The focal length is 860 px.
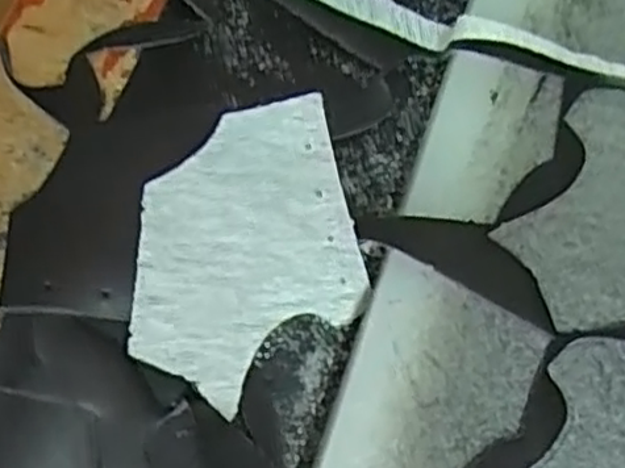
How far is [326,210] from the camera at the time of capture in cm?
36.9

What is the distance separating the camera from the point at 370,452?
0.329 m

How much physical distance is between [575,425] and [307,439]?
0.110 m

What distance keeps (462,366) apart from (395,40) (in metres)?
0.175

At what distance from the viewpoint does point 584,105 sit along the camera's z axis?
1.295 feet

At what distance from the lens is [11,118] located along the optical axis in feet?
1.232

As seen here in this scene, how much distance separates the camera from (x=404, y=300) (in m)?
0.354

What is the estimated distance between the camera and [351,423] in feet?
1.095

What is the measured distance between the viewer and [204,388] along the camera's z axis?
35.1cm

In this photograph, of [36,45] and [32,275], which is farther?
[36,45]

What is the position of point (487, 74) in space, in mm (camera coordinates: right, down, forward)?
(80, -74, 394)

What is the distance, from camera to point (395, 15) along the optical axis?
431 mm

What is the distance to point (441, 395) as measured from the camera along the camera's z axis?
1.117 feet

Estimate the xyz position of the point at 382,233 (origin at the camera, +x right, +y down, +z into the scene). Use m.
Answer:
(0.030, 0.000, 0.368)

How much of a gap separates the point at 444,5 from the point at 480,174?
122 mm

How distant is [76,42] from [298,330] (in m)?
0.168

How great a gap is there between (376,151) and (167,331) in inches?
5.33

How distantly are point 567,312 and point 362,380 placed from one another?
0.092 m

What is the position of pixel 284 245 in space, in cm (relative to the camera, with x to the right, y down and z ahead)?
(-1.2, 0.5, 37.2)

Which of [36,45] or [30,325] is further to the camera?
[36,45]

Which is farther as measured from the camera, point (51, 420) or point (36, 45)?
point (36, 45)
